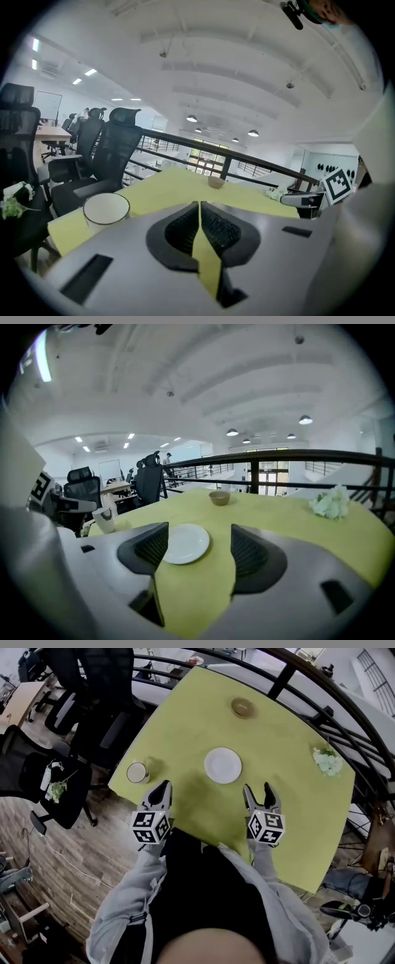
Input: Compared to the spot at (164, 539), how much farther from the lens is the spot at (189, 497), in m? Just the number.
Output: 0.52
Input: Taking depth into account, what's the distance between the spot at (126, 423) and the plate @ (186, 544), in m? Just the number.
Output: 3.23
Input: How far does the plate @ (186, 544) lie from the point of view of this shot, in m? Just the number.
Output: 0.23
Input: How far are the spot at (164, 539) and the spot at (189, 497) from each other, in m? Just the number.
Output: 0.52
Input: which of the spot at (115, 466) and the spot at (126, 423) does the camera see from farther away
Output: spot at (115, 466)
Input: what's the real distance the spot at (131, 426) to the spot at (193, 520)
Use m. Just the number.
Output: 3.15
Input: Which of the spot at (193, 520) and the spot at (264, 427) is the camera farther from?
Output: spot at (264, 427)
